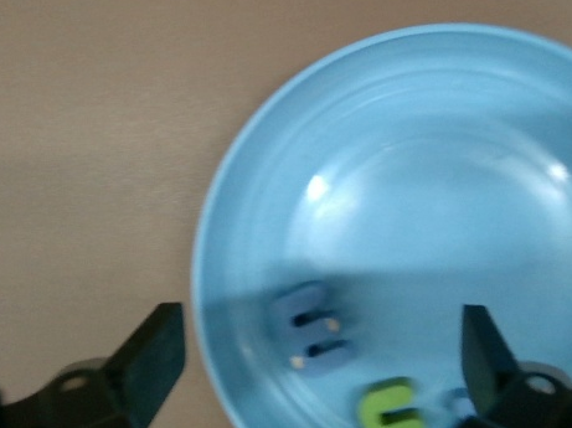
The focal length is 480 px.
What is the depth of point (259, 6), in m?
0.22
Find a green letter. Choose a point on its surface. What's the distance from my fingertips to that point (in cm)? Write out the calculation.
Where the fingertips would meet: at (322, 332), depth ≈ 16.4 cm
Green letter: at (388, 410), depth ≈ 19.8 cm
Ahead = object depth - fingertip depth = 19.8 - 16.4 = 3.4 cm
Right of the fingertips ≈ 2.5 cm
Down from the fingertips ≈ 4.5 cm
Distance = sqrt(ahead^2 + right^2 + down^2) = sqrt(3.4^2 + 2.5^2 + 4.5^2) = 6.2 cm
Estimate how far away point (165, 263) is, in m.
0.22
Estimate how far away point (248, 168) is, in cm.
19.4
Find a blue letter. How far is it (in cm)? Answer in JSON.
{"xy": [313, 324], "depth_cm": 19.7}
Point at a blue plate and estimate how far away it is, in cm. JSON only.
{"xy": [473, 221], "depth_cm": 20.3}
